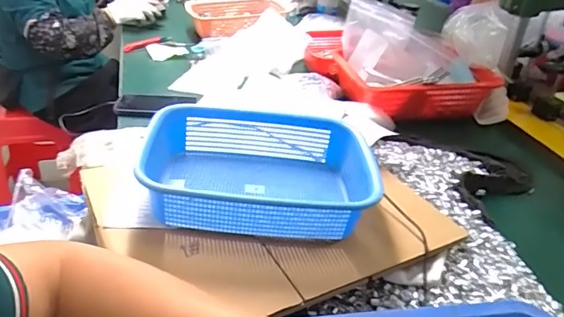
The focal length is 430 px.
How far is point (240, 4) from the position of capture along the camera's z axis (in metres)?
1.329

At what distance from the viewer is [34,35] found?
3.922 ft

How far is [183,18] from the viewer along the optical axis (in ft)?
4.387

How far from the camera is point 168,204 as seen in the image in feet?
1.533

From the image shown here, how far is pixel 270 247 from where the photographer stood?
0.504 meters

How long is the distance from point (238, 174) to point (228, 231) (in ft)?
0.422

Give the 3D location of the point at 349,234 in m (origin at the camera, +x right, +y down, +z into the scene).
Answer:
(0.079, 0.090, 0.517)

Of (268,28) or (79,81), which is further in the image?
(79,81)

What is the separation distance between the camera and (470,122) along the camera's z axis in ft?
3.063

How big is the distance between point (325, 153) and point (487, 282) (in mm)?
265

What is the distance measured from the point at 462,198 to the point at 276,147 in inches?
11.70

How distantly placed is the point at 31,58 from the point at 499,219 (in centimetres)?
135.0

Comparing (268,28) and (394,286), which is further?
(268,28)

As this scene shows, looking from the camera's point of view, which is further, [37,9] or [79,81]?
[79,81]

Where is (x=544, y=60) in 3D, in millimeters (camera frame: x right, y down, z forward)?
(549, -205, 951)

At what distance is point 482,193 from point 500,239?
114 millimetres

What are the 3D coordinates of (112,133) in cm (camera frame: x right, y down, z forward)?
(-29.0, -4.2, 72.7)

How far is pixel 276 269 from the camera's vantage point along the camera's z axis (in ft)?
1.555

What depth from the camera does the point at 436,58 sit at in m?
0.842

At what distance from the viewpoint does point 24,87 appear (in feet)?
4.400

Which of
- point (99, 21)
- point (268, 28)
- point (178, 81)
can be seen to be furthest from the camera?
point (99, 21)

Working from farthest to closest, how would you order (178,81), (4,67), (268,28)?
1. (4,67)
2. (268,28)
3. (178,81)

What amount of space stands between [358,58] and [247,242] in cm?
55.6
